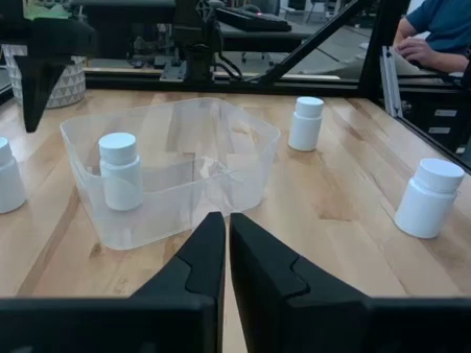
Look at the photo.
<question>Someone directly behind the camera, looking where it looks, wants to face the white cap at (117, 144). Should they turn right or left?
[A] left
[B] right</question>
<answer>[A]</answer>
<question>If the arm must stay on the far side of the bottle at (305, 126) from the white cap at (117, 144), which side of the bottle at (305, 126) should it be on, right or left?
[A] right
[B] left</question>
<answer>[A]</answer>
